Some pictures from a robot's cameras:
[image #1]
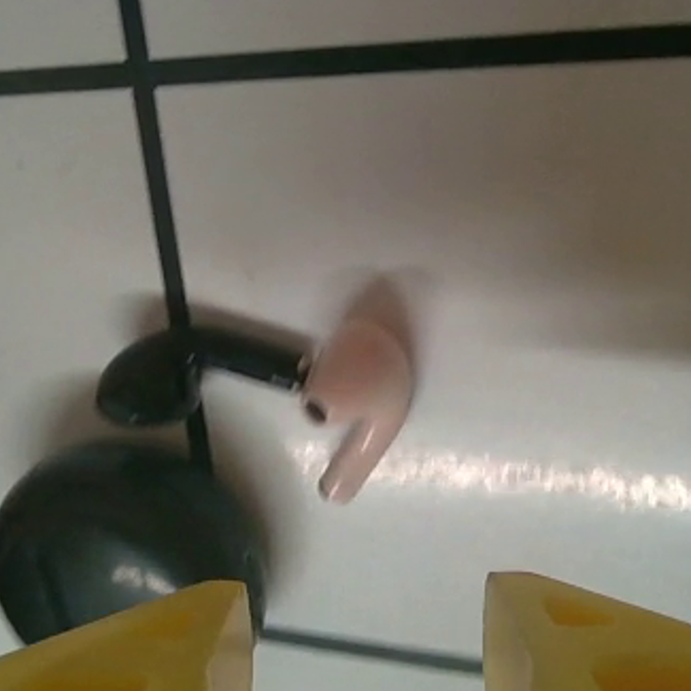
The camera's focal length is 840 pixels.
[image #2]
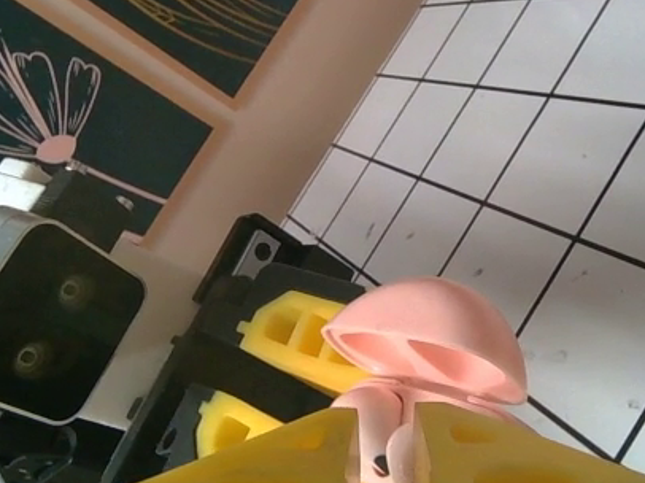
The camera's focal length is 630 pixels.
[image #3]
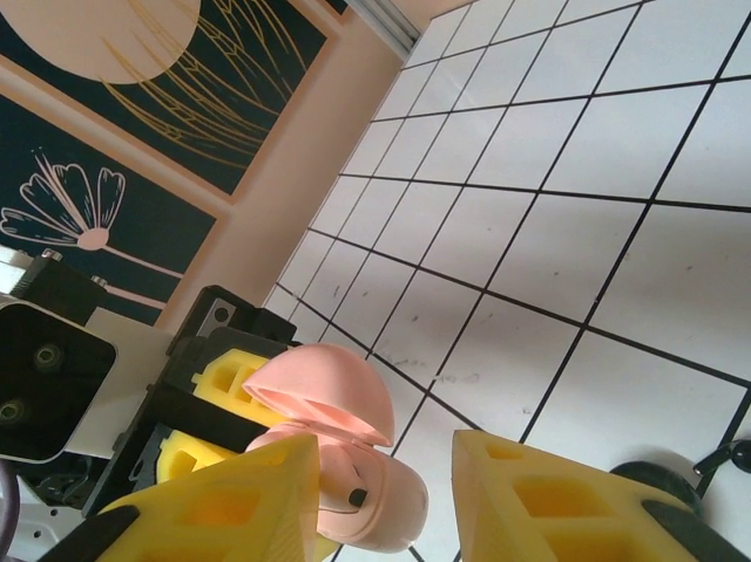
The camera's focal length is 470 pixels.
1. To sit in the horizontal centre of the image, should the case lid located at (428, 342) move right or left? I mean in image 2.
left
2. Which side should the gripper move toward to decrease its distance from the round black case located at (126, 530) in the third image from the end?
left
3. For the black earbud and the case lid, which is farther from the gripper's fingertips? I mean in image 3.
the black earbud
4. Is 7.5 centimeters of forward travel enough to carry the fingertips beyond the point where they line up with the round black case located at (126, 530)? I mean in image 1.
yes
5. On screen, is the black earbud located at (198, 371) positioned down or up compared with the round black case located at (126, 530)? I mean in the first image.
up
